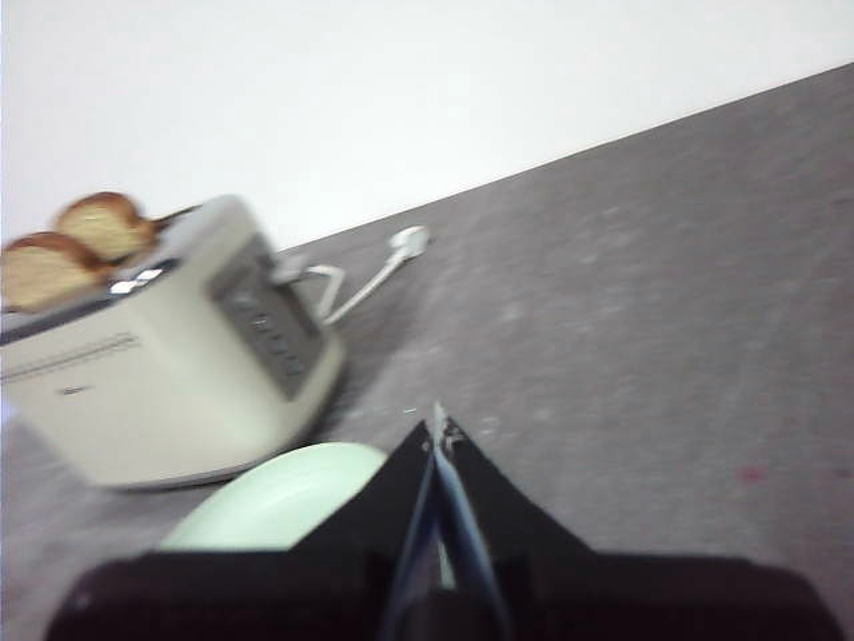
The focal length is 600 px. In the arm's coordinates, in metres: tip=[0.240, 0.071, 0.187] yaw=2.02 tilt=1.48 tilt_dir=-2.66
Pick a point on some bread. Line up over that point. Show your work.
Bread: pixel (104, 221)
Spot straight below the gripper: below the picture
Gap right in the picture ≈ -0.230 m
Gap up in the picture ≈ 0.299 m
Picture right, in the arm's axes = (cos(yaw), sin(yaw)) = (cos(2.02), sin(2.02)) = (-0.434, 0.901)
Picture up, in the arm's axes = (-sin(yaw), cos(yaw)) = (-0.901, -0.434)
Move = gap right × picture right + gap up × picture up = -0.230 × (-0.434, 0.901) + 0.299 × (-0.901, -0.434) = (-0.170, -0.337) m
Goal = tip + move = (0.240, 0.071) + (-0.170, -0.337) = (0.070, -0.266) m
Length of the move = √((-0.170)² + (-0.337)²) = 0.377 m
Lined up before the move (within 0.02 m)? 0.377 ≥ 0.02, so no
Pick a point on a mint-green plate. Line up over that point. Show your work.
Mint-green plate: pixel (274, 504)
Spot straight below the gripper: below the picture
Gap right in the picture ≈ -0.187 m
Gap up in the picture ≈ 0.210 m
Picture right, in the arm's axes = (cos(yaw), sin(yaw)) = (cos(2.02), sin(2.02)) = (-0.434, 0.901)
Picture up, in the arm's axes = (-sin(yaw), cos(yaw)) = (-0.901, -0.434)
Move = gap right × picture right + gap up × picture up = -0.187 × (-0.434, 0.901) + 0.210 × (-0.901, -0.434) = (-0.108, -0.260) m
Goal = tip + move = (0.240, 0.071) + (-0.108, -0.260) = (0.132, -0.189) m
Length of the move = √((-0.108)² + (-0.260)²) = 0.282 m
Lined up before the move (within 0.02 m)? 0.282 ≥ 0.02, so no
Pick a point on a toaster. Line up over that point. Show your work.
Toaster: pixel (191, 367)
Spot straight below the gripper: below the picture
Gap right in the picture ≈ -0.198 m
Gap up in the picture ≈ 0.238 m
Picture right, in the arm's axes = (cos(yaw), sin(yaw)) = (cos(2.02), sin(2.02)) = (-0.434, 0.901)
Picture up, in the arm's axes = (-sin(yaw), cos(yaw)) = (-0.901, -0.434)
Move = gap right × picture right + gap up × picture up = -0.198 × (-0.434, 0.901) + 0.238 × (-0.901, -0.434) = (-0.129, -0.282) m
Goal = tip + move = (0.240, 0.071) + (-0.129, -0.282) = (0.111, -0.211) m
Length of the move = √((-0.129)² + (-0.282)²) = 0.310 m
Lined up before the move (within 0.02 m)? 0.310 ≥ 0.02, so no
